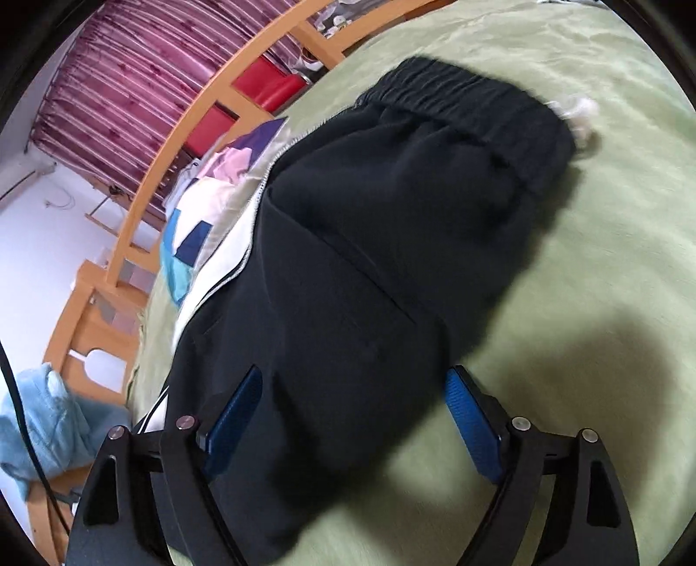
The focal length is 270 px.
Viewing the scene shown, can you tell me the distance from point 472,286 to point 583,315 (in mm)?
51

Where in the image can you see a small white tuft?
[579,113]

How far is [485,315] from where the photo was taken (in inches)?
4.23

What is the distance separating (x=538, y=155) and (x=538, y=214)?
0.102 feet

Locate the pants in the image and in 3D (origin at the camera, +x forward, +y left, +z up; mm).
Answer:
[370, 283], at (109, -7, 5)

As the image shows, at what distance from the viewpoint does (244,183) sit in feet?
1.195

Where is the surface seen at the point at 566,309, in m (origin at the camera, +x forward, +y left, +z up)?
(0.084, -0.086, -0.005)

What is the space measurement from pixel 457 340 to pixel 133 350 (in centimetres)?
110.7

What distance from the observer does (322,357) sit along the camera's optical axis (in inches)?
4.35

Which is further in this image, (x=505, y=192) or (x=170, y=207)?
(x=170, y=207)

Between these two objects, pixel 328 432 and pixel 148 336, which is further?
pixel 148 336

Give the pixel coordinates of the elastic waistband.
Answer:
(470, 100)

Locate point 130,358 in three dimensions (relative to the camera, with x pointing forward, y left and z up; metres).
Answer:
(0.723, 0.828, -0.232)

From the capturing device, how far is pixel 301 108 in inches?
20.16

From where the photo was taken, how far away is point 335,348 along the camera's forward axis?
0.109m

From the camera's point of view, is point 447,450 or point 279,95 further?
point 279,95

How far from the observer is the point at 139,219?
2.173 feet

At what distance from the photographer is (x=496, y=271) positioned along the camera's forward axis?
0.327 ft

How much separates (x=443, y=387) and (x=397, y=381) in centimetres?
2.2

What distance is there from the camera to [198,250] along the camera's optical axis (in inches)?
13.55
